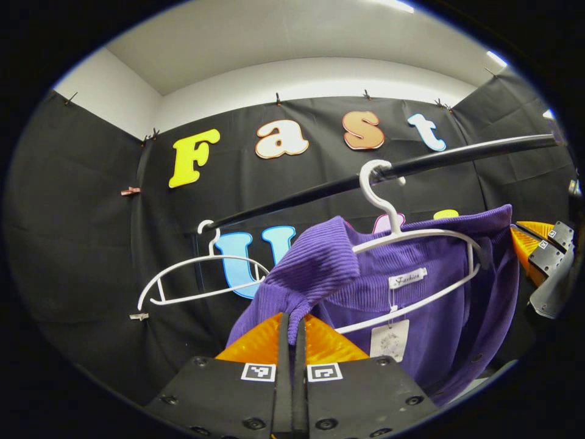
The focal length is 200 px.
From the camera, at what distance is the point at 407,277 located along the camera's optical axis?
6.98 inches

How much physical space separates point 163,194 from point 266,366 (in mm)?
954

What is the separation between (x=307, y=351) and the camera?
8.0 centimetres

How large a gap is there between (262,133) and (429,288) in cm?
90.2

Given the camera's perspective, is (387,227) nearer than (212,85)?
Yes

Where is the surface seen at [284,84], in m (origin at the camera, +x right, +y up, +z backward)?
(-0.056, 1.091, -1.070)

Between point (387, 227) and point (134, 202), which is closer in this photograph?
point (387, 227)

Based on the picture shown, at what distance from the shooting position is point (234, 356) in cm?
7.1

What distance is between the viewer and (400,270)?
180 millimetres

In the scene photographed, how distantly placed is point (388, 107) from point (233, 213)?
1.01 metres

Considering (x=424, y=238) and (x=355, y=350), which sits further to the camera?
(x=424, y=238)

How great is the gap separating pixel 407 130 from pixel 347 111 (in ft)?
1.05

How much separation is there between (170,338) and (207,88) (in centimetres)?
215.5

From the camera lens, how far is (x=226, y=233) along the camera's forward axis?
0.65 meters

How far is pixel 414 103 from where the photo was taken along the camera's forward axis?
2.606ft

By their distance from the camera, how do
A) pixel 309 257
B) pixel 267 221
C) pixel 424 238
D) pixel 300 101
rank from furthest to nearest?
pixel 300 101, pixel 267 221, pixel 424 238, pixel 309 257

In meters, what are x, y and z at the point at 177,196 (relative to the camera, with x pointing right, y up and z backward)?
(-0.520, 0.123, -0.768)

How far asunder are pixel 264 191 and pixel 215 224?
1.338 ft

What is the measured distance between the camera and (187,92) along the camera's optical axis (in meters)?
1.34

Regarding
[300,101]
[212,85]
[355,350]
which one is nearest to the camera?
[355,350]

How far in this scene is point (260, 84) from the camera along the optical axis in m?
1.13

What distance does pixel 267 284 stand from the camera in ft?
0.46

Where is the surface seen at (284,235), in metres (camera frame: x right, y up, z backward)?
(-0.024, -0.059, -0.622)
